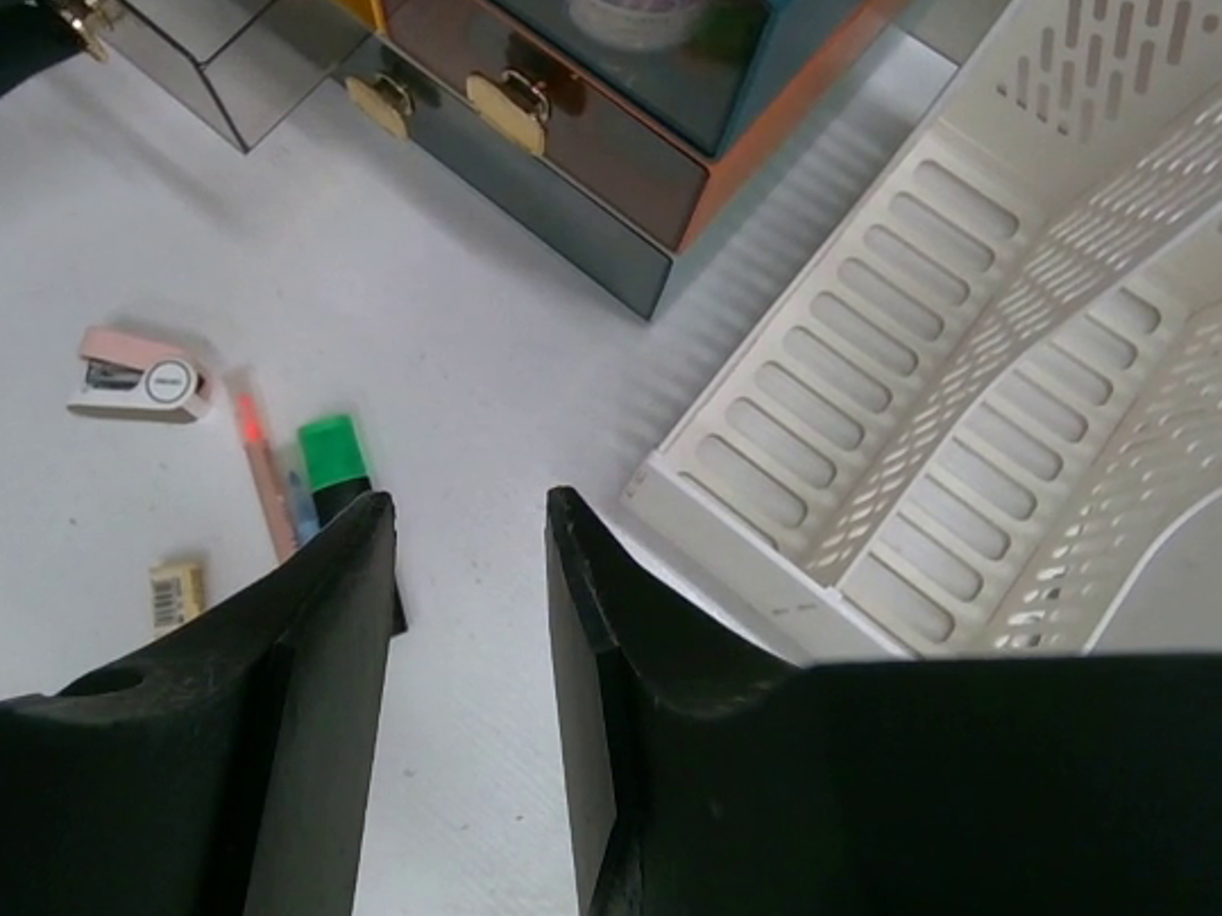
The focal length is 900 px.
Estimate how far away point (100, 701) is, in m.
0.065
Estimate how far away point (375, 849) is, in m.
0.381
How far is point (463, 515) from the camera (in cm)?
42.0
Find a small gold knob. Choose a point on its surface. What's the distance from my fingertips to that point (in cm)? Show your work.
Where the fingertips would meet: pixel (469, 510), depth: about 14.9 cm
Small gold knob: pixel (513, 103), depth: about 33.0 cm
Ahead = object depth - fingertip depth = 33.0 - 14.9 = 18.1 cm
Right of the fingertips: about 1.0 cm
Down from the fingertips: about -12.7 cm
Distance = sqrt(ahead^2 + right^2 + down^2) = sqrt(18.1^2 + 1.0^2 + (-12.7)^2) = 22.1 cm
